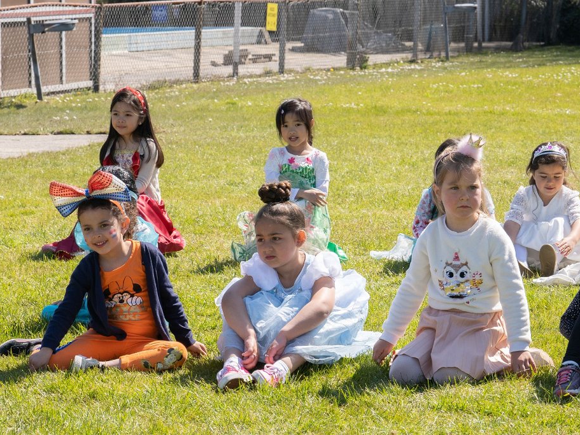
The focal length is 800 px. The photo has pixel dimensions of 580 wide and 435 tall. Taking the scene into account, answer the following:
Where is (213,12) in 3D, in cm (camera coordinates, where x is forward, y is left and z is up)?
(2168, 206, 554)

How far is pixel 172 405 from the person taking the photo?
11.5ft

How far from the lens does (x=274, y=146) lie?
10970 millimetres

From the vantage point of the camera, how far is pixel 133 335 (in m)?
4.16

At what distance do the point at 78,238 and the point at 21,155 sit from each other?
514 centimetres

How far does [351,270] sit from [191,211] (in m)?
3.22

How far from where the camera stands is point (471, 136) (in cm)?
368

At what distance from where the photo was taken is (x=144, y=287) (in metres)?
4.16

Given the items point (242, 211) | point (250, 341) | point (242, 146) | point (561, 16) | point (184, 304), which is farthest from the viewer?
point (561, 16)

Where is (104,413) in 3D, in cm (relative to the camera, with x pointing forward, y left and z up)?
(342, 79, -84)

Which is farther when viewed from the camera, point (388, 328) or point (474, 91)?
point (474, 91)

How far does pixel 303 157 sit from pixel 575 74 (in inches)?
588

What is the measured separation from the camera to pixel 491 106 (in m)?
14.6

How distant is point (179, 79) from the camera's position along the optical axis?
18545 mm

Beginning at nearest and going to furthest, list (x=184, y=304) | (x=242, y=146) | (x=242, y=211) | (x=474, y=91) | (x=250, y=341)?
(x=250, y=341)
(x=184, y=304)
(x=242, y=211)
(x=242, y=146)
(x=474, y=91)

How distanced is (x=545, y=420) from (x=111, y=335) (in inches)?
85.0

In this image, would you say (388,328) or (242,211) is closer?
(388,328)

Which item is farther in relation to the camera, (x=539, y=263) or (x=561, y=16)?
(x=561, y=16)

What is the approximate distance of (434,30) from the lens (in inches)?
1042

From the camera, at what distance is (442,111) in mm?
14104

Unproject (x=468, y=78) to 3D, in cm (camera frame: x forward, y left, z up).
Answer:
(1857, -415, 323)

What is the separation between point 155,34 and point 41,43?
4741 mm

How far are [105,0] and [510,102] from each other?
23347 mm
